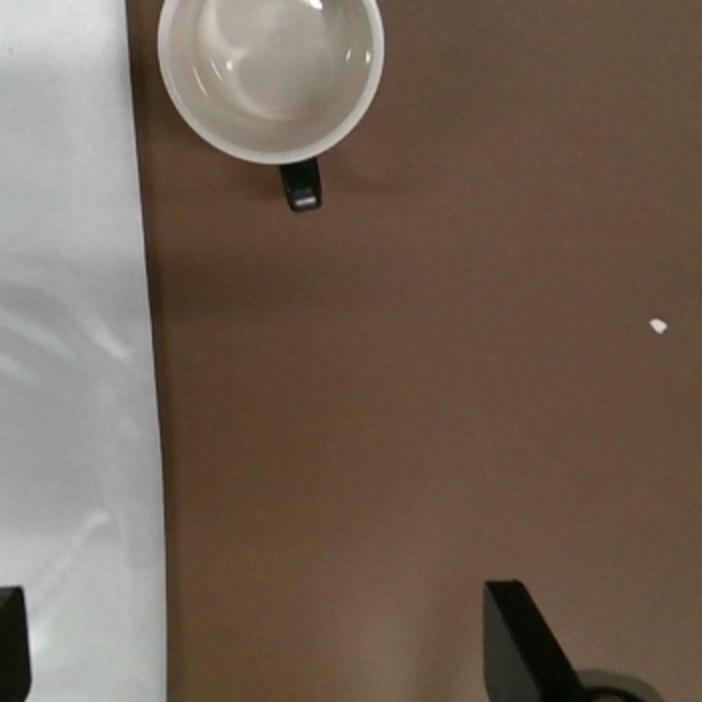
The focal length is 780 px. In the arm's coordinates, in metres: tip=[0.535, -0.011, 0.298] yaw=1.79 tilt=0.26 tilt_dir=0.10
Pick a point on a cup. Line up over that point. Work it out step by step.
Cup: pixel (271, 29)
Going straight down, the gripper lands at: (300, 226)
Gap right in the image ~ -0.014 m
Gap up in the image ~ 0.106 m
Image right, in the arm's axes = (cos(yaw), sin(yaw)) = (cos(1.79), sin(1.79)) = (-0.217, 0.976)
Image up, in the arm's axes = (-sin(yaw), cos(yaw)) = (-0.976, -0.217)
Move = gap right * image right + gap up * image up = -0.014 * (-0.217, 0.976) + 0.106 * (-0.976, -0.217) = (-0.100, -0.037) m
Goal = tip + move = (0.535, -0.011) + (-0.100, -0.037) = (0.435, -0.048) m
Length of the move = sqrt((-0.100)**2 + (-0.037)**2) = 0.107 m
Lined up before moving (within 0.02 m)? 0.107 >= 0.02, so no
